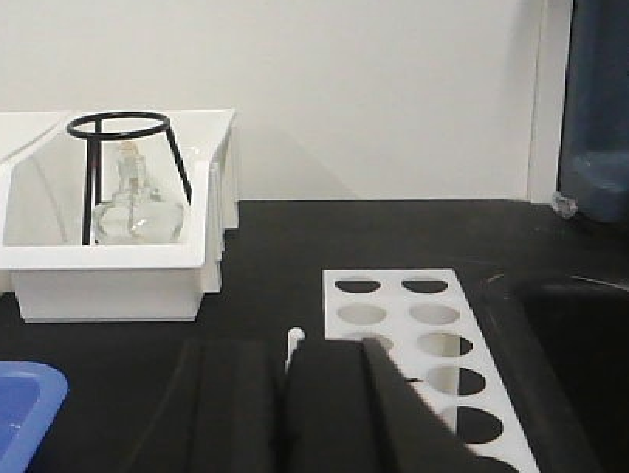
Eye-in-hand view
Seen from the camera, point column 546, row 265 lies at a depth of 64.1 cm.
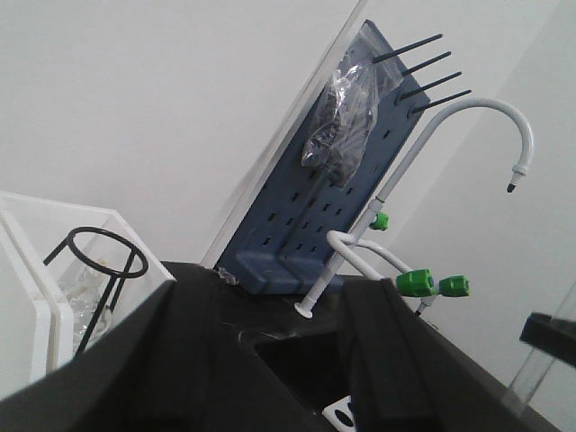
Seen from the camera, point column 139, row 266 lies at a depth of 50.0 cm.
